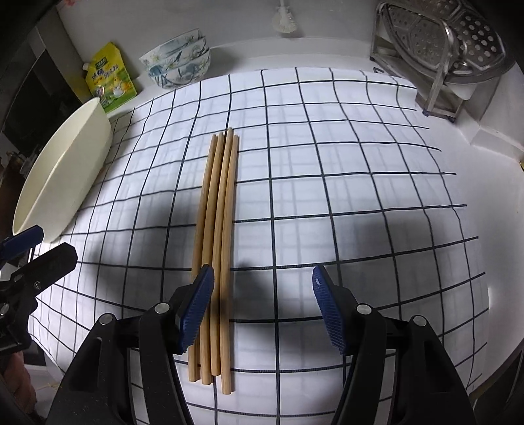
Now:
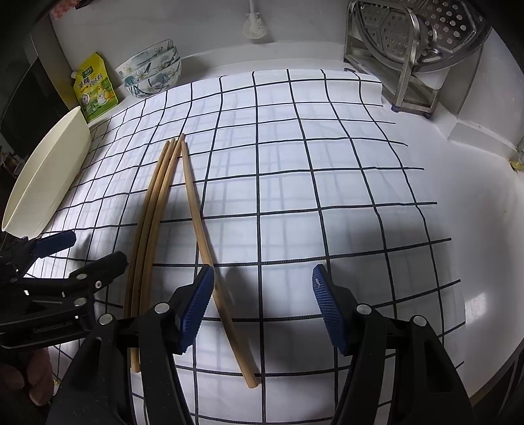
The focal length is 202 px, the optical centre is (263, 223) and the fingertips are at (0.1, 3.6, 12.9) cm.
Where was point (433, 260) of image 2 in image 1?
[436, 263]
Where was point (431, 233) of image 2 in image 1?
[437, 237]
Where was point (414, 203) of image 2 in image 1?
[420, 207]
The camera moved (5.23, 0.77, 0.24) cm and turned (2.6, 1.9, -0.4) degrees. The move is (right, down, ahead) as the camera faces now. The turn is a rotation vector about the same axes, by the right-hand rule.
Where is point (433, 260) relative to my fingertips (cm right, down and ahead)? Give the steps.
Same point in image 1: (436, 263)
Lens distortion: too large to triangulate
Depth ~ 11.8 cm
Right of the camera ~ 13.8 cm
Down from the camera ~ 3.0 cm
From the fingertips = (right, down, depth) - fingertips = (13.8, 3.0, 11.8) - (0.1, 3.6, 12.9) = (13.7, -0.6, -1.1) cm
If I closed now, would that point be between the fingertips? no
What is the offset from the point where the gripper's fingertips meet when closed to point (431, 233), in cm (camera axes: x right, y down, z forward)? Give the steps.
Same point in image 1: (437, 237)
Lens distortion: too large to triangulate
Depth ~ 12.8 cm
Right of the camera ~ 14.5 cm
Down from the camera ~ 0.9 cm
From the fingertips = (right, down, depth) - fingertips = (14.5, 0.9, 12.8) - (0.1, 3.6, 12.9) = (14.4, -2.7, -0.1) cm
If I closed now, would that point be between the fingertips? no
